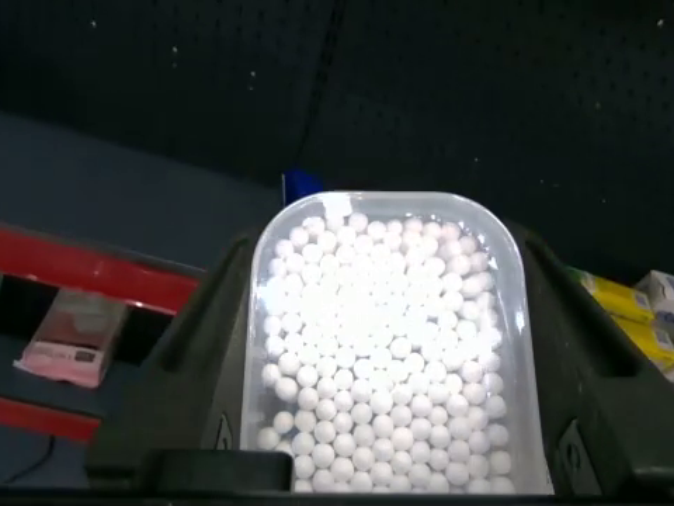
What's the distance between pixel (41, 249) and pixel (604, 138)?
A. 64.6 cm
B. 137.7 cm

A.

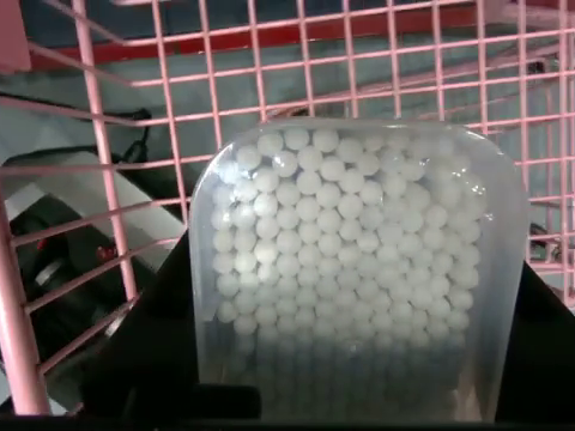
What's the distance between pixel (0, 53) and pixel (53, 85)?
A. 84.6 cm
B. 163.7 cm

A.

